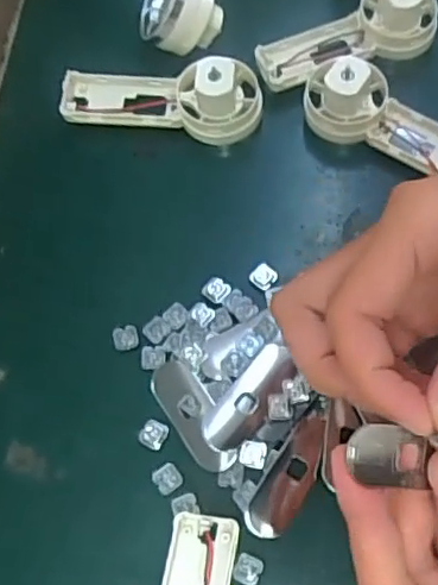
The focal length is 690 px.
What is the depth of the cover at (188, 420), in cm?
27.8
